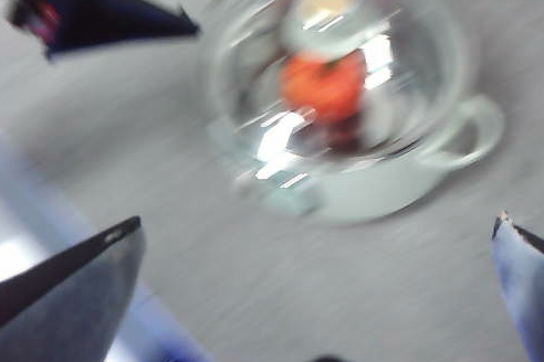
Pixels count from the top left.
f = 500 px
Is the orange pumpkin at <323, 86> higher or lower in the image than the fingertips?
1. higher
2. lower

1. higher

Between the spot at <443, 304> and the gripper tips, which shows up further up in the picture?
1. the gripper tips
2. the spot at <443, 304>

1. the gripper tips

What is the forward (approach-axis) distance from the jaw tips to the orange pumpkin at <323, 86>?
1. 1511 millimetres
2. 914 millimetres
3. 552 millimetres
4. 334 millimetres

4. 334 millimetres

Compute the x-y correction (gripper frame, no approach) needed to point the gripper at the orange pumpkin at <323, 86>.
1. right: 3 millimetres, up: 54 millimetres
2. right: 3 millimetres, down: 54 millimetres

2. right: 3 millimetres, down: 54 millimetres

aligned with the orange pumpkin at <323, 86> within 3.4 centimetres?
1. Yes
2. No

2. No

